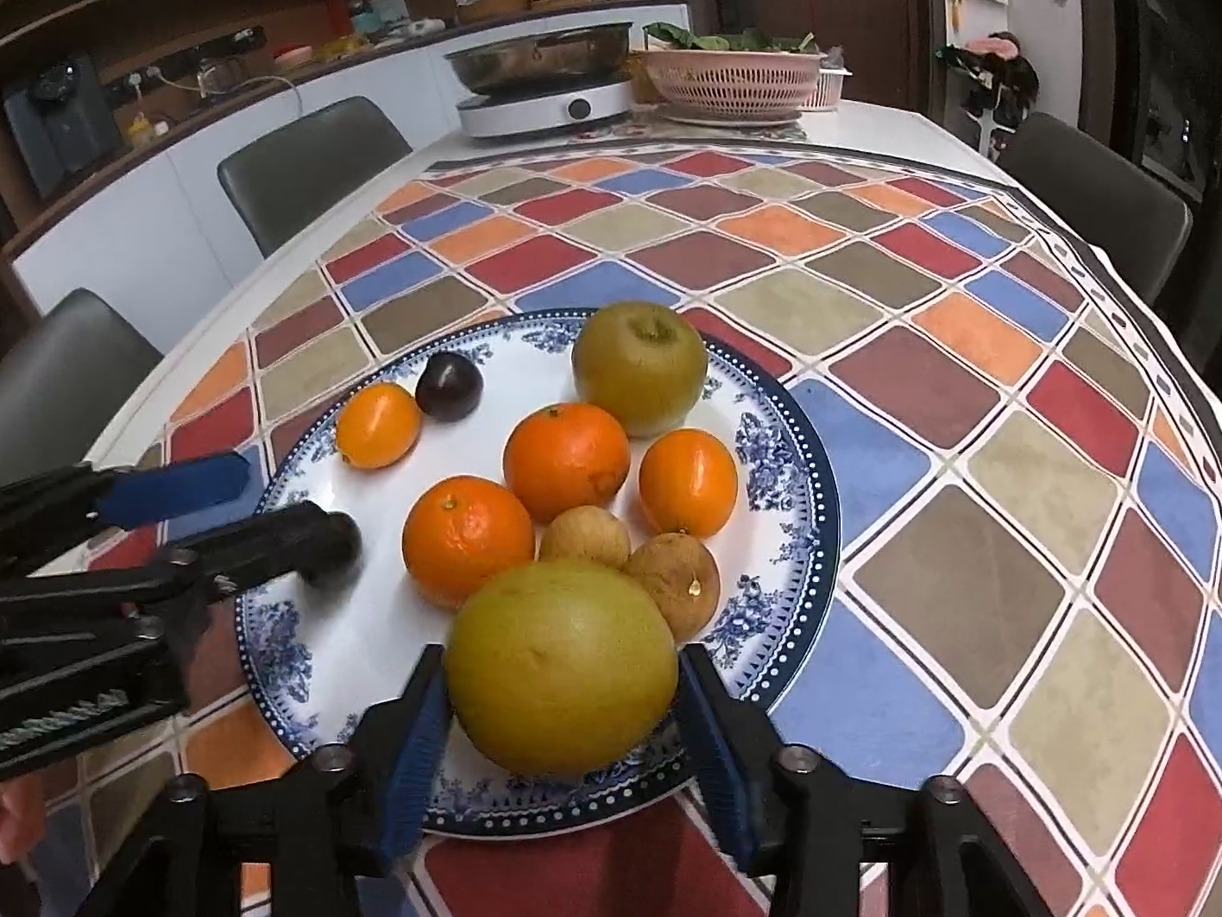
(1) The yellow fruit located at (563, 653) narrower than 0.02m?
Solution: no
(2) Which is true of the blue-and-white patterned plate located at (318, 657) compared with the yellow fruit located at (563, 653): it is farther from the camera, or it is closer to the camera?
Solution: farther
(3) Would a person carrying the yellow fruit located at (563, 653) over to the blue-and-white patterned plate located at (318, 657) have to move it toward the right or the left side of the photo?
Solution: left
